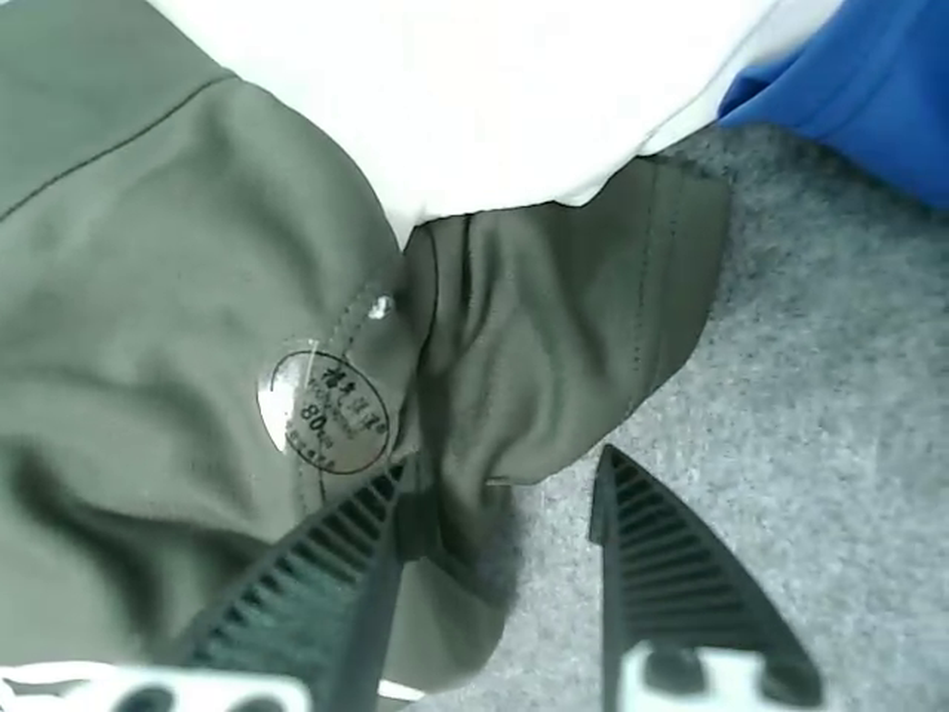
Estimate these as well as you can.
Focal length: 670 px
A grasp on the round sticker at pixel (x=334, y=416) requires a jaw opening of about 1.2 inches.
